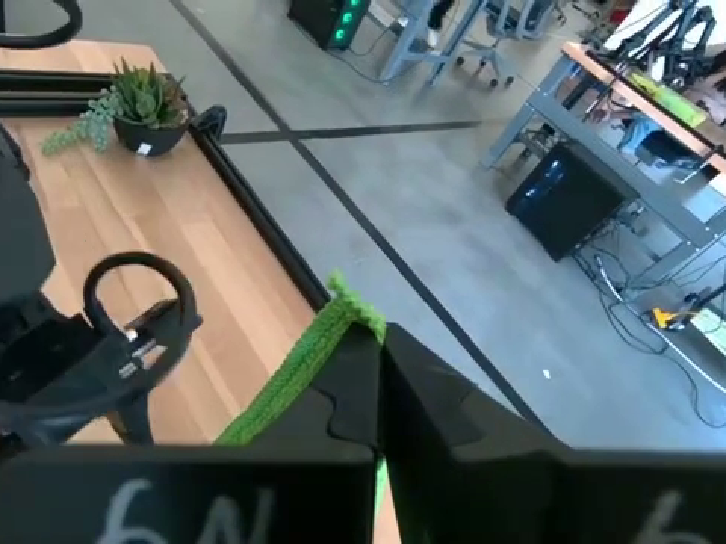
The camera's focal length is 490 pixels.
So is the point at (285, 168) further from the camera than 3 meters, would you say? No
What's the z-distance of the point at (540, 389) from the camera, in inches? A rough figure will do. 83 inches
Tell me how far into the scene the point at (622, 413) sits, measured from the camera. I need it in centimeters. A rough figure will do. 225 centimeters
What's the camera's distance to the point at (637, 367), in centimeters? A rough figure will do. 256 centimeters
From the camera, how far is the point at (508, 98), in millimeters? 4548 millimeters
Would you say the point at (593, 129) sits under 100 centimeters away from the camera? No
